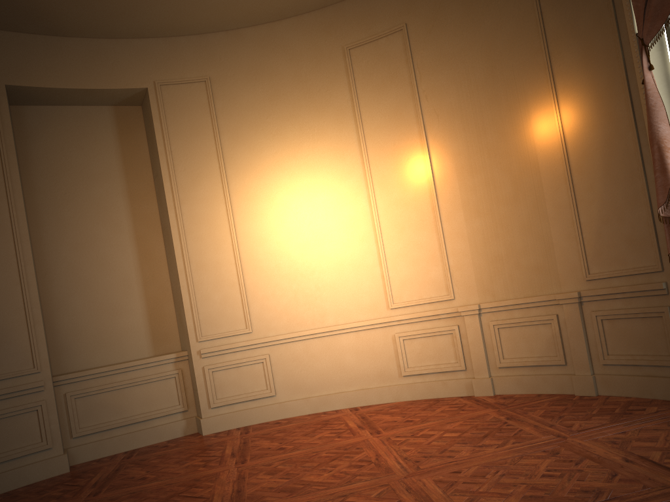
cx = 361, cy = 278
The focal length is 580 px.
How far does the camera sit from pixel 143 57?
6179 millimetres

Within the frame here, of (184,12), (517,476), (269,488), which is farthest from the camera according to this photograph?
(184,12)

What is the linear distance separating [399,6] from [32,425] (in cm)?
534

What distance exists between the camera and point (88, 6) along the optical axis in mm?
5423

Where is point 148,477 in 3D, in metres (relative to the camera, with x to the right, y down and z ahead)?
(-1.73, 1.63, 4.72)

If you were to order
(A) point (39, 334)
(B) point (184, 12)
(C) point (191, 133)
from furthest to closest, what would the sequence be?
1. (C) point (191, 133)
2. (B) point (184, 12)
3. (A) point (39, 334)

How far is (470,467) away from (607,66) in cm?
316

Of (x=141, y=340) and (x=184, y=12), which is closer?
(x=184, y=12)

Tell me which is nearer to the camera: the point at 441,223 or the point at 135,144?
the point at 441,223

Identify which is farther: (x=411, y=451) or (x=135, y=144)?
(x=135, y=144)

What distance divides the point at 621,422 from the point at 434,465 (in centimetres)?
136

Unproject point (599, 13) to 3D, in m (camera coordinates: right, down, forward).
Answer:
(1.82, -2.03, 4.44)

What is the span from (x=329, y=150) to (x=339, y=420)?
2824 millimetres

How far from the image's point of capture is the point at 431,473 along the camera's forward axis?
3.63m

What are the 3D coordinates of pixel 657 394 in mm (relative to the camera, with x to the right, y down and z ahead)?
(2254, 891, 4427)

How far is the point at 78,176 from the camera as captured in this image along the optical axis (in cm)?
625

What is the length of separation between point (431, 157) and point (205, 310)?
9.35ft

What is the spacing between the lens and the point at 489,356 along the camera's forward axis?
5617 millimetres

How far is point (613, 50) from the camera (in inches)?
172

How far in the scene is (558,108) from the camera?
15.9 feet

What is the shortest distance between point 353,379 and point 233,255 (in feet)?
6.06

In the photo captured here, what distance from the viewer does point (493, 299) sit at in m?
5.54

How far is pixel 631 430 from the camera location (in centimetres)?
380
